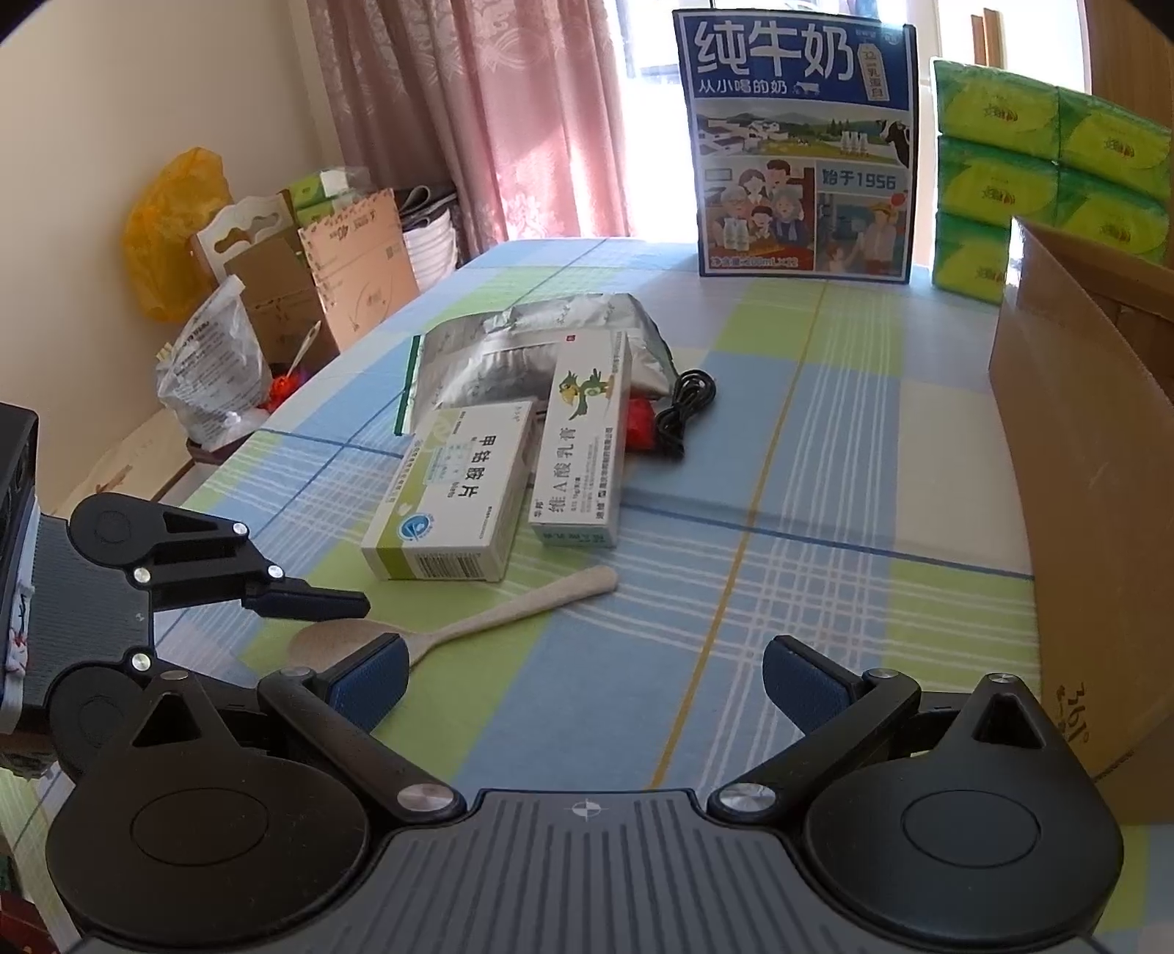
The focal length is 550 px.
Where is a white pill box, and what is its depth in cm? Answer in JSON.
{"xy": [580, 455], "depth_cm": 27.3}
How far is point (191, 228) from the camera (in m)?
1.012
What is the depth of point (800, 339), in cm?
39.7
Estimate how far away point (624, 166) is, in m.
1.263
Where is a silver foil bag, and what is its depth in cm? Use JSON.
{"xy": [491, 356], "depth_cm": 34.5}
